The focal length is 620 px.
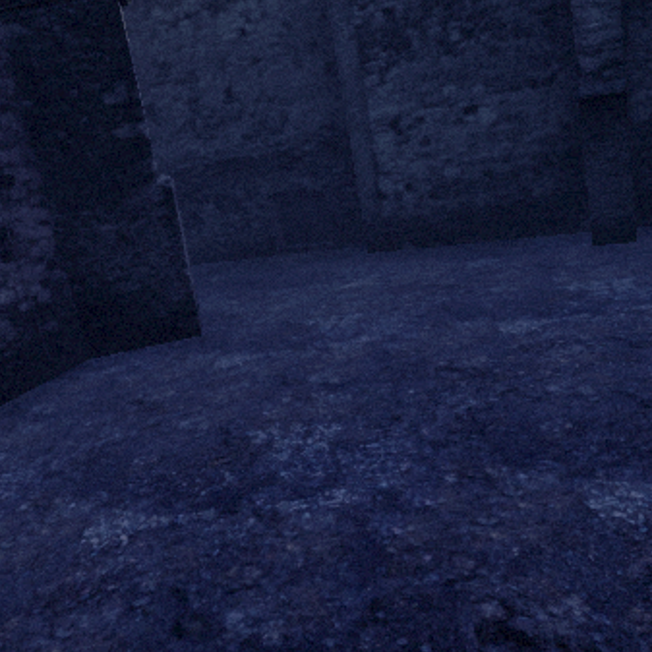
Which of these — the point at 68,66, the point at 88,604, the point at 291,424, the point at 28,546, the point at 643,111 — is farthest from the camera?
the point at 643,111

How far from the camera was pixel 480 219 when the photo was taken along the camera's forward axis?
11.6m

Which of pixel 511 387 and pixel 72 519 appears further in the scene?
pixel 511 387

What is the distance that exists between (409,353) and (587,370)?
178 cm

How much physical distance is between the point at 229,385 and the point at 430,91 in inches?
285

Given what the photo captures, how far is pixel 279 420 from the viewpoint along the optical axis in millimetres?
5705

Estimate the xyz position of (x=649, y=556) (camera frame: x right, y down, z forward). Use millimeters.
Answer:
(1626, 1159, 3462)

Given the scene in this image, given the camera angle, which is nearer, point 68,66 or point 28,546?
point 28,546

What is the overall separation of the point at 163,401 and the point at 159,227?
288 cm

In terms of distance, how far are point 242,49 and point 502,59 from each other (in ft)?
18.1

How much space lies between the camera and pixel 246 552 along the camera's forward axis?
394 centimetres

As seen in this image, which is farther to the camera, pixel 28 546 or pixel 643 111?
pixel 643 111

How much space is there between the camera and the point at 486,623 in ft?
10.4

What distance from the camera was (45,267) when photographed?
26.2 feet

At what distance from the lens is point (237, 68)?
13.1 meters

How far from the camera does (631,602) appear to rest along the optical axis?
10.5 feet

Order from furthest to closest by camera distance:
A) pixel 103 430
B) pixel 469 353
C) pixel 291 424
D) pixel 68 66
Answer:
1. pixel 68 66
2. pixel 469 353
3. pixel 103 430
4. pixel 291 424

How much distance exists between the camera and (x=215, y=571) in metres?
3.81

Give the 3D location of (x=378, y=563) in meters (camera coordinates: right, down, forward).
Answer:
(0.27, 1.33, 3.68)

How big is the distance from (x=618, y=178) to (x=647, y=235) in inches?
44.8

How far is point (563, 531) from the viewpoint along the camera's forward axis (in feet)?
12.3

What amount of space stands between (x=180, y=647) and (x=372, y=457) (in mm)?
2012

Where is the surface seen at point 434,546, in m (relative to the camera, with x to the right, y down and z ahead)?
(0.60, 1.25, 3.76)
